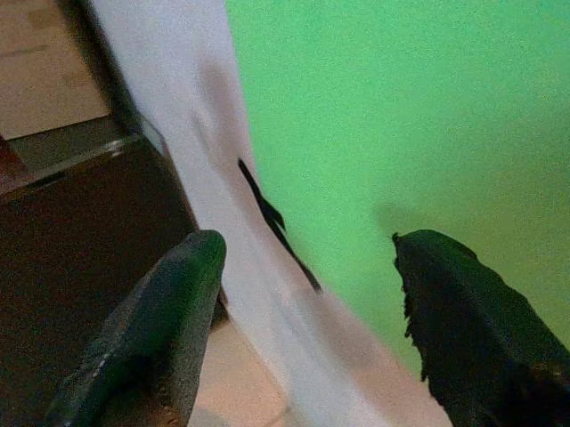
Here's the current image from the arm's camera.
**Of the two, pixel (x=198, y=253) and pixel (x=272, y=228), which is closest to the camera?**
pixel (x=198, y=253)

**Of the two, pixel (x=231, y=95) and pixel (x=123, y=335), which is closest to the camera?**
pixel (x=123, y=335)

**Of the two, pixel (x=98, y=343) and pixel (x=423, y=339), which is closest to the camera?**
pixel (x=98, y=343)

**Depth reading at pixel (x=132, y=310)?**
approx. 64 millimeters

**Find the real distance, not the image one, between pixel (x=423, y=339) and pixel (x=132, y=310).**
approx. 67 millimeters

